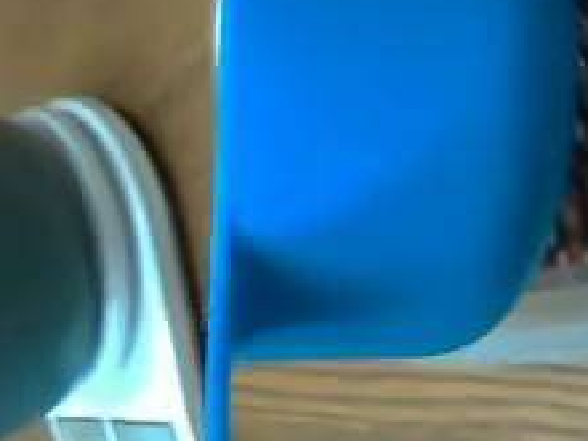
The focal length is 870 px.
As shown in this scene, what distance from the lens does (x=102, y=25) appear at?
1.416 ft

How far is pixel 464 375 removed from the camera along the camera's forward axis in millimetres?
274

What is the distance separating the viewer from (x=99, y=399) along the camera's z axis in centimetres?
42.8

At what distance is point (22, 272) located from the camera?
0.332m

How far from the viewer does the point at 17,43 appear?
0.514 metres

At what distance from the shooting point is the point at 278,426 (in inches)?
13.88

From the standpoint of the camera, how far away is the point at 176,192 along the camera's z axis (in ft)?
1.289
